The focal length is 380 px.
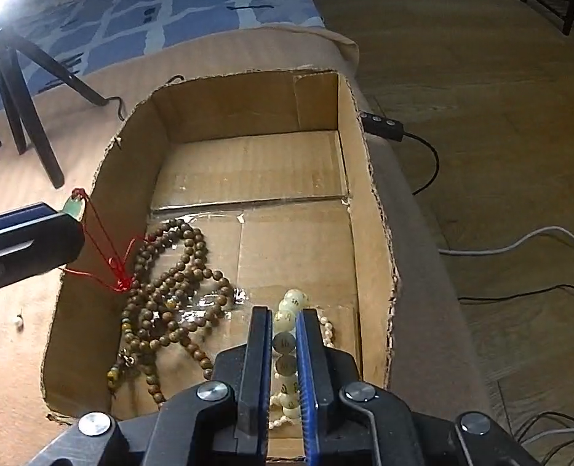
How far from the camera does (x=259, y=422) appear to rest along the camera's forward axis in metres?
0.076

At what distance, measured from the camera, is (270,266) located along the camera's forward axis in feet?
0.830

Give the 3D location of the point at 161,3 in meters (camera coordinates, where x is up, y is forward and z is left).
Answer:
(0.470, 0.645, 0.257)

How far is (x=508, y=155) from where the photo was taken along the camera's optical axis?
726 mm

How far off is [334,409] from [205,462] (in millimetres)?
31

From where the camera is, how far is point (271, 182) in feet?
0.956

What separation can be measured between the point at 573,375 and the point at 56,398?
672 millimetres

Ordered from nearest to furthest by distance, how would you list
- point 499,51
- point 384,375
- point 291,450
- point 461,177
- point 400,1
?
point 384,375 < point 291,450 < point 461,177 < point 499,51 < point 400,1

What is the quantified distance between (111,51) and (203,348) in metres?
0.553

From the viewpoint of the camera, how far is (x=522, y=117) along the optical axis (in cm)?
79.3

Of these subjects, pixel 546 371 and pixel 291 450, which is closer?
pixel 291 450

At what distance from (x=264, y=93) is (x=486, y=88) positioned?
2.779ft

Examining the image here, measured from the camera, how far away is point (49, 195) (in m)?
0.338

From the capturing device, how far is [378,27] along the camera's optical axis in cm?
108.9

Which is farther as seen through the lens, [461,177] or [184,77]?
[461,177]

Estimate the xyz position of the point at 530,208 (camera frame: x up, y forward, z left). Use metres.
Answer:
(0.045, 0.642, -0.484)

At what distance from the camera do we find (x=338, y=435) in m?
0.073
